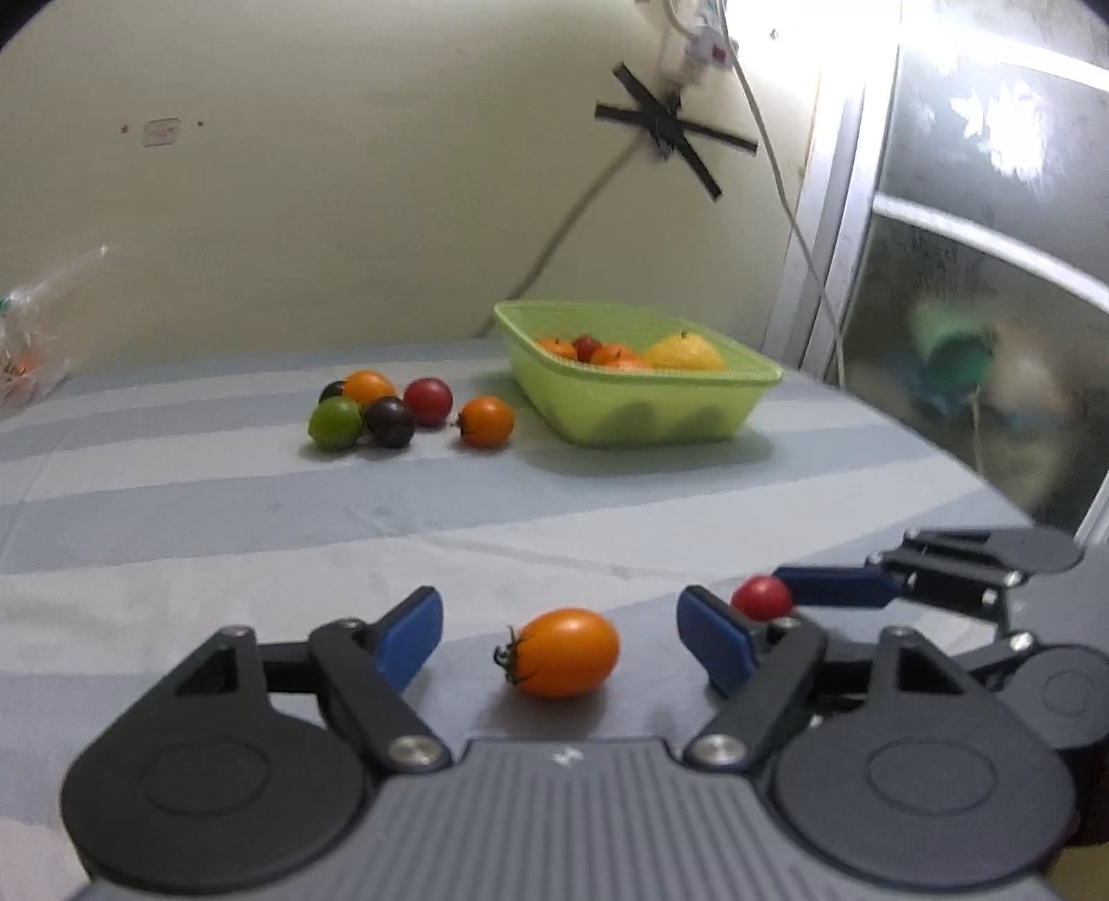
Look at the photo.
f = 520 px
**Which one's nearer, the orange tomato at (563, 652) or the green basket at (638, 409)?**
The orange tomato.

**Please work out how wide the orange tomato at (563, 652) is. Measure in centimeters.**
Roughly 3.7 centimeters.

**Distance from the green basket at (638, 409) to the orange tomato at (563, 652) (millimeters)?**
Roughly 177 millimeters.

